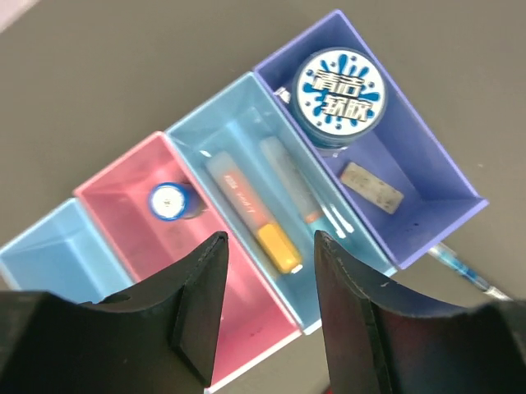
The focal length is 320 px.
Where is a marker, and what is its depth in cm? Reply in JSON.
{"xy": [222, 166], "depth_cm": 27.3}
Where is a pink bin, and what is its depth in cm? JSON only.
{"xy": [258, 326], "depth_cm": 26.3}
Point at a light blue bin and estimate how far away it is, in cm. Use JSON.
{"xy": [61, 256], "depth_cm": 26.3}
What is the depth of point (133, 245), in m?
0.234
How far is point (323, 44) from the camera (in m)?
0.237
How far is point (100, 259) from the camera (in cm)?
28.3
